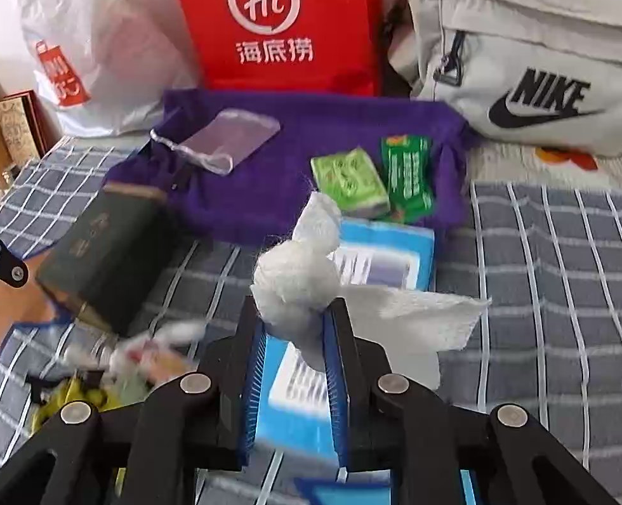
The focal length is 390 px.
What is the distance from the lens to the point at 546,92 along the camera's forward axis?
329mm

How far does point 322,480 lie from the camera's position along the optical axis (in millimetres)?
213

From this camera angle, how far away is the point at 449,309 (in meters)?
0.12

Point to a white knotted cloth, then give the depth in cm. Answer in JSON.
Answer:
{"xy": [296, 278], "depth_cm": 10.8}

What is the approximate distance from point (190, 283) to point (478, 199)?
0.27 m

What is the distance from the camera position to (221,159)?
0.40 m

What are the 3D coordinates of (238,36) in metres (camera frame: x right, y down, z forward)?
(-0.083, -0.251, 0.401)

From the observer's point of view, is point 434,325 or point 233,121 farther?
point 233,121

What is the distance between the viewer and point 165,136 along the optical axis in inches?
16.82

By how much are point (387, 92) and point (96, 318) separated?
1.358 ft

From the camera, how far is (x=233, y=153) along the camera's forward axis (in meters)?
0.41

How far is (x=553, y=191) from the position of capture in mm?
338

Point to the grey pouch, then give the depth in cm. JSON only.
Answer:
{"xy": [540, 75], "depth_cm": 32.1}

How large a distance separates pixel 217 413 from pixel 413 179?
0.32 metres

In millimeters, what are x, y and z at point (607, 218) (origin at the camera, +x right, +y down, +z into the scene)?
(298, -24, 308)

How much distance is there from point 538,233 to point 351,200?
0.17 m

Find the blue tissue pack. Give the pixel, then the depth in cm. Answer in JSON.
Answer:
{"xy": [382, 259], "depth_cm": 24.4}

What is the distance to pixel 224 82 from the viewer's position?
1.517 feet

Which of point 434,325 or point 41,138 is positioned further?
point 41,138
